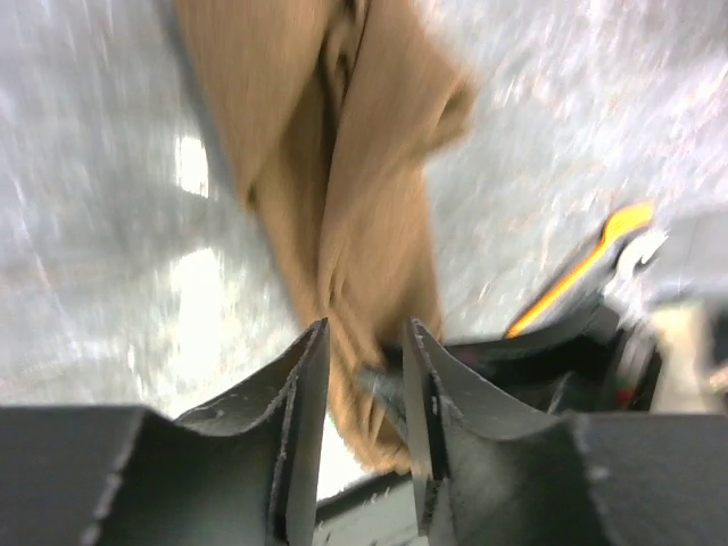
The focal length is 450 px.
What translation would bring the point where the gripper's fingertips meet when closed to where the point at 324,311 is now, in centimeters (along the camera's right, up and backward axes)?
(-2.0, 0.2, -6.0)

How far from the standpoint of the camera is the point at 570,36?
0.27m

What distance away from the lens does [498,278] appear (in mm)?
310

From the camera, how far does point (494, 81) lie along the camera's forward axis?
0.25 meters

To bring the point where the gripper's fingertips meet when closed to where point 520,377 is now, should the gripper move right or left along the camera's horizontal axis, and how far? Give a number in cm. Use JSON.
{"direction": "right", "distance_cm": 6.5}

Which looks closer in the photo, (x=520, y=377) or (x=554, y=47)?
(x=520, y=377)

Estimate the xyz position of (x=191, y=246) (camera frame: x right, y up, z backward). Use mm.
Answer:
(-72, 11, -178)

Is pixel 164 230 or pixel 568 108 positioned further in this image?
pixel 568 108

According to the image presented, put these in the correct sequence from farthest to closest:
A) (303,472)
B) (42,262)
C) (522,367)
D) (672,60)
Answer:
(672,60) > (522,367) > (42,262) > (303,472)

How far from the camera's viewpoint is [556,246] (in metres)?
0.34

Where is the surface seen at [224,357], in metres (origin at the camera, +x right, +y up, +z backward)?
(-0.067, -0.038, -0.203)

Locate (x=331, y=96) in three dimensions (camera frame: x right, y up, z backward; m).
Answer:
(-0.016, 0.073, -0.181)

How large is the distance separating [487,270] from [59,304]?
0.24 metres

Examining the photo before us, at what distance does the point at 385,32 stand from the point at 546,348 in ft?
0.45

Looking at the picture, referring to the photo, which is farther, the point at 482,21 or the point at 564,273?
the point at 564,273

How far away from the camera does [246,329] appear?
20.5cm

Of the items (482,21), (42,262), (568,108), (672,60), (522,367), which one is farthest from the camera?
(672,60)

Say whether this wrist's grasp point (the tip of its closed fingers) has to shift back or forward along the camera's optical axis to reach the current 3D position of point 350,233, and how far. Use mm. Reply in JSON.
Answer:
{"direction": "forward", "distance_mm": 50}

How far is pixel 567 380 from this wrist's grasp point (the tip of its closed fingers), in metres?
0.07

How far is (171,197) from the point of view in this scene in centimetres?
16.7

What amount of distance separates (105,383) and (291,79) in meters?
0.14

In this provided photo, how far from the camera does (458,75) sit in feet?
0.53

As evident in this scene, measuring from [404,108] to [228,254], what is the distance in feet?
0.30

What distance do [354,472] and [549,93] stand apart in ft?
0.89

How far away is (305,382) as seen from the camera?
9.5 centimetres

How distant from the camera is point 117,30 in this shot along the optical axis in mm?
141

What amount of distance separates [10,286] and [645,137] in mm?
431
